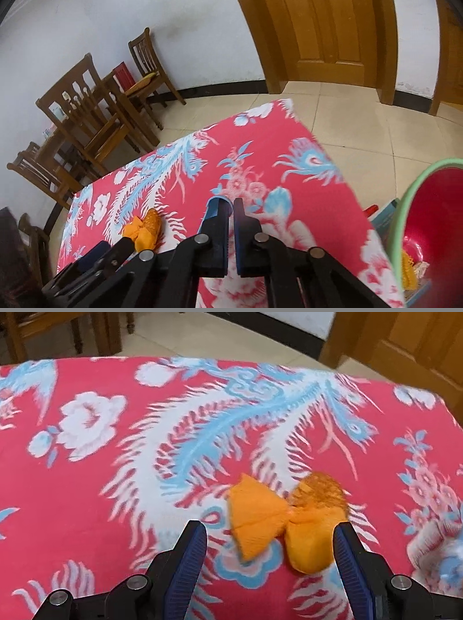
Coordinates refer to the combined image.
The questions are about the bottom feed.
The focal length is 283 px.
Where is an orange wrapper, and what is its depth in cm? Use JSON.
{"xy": [278, 525], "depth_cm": 14.7}
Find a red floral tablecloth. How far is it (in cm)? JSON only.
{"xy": [49, 530], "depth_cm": 12.5}
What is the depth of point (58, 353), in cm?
110.3
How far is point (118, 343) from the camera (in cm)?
113.8
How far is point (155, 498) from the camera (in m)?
0.158
